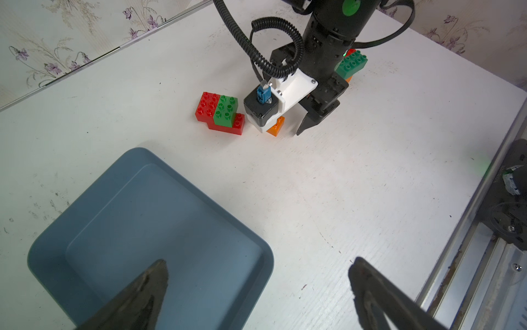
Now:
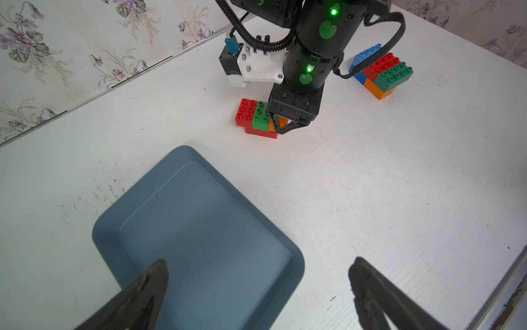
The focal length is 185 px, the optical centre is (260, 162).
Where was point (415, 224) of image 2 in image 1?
[375, 205]
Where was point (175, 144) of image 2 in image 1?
[127, 146]
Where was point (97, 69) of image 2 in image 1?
[22, 63]
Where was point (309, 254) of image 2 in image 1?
[279, 247]
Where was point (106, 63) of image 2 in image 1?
[34, 55]
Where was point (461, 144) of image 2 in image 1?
[411, 127]
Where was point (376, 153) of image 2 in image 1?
[338, 141]
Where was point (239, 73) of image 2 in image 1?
moved
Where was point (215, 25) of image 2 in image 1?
[168, 12]
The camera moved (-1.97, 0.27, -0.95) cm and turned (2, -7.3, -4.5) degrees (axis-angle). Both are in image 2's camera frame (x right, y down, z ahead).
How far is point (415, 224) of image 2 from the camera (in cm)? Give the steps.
In image 1: (375, 205)
Lens distortion: small
Without the rotation = (375, 205) rotated by (-2, 7.3, 4.5) degrees = (408, 227)
Shift in x = 408 − 415 = -7 px, too small to triangulate
Depth by eye ≈ 28.3 cm
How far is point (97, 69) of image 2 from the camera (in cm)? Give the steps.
In image 1: (22, 63)
Lens distortion: small, but non-square pixels can throw off triangulation
Depth by eye ≈ 44.2 cm
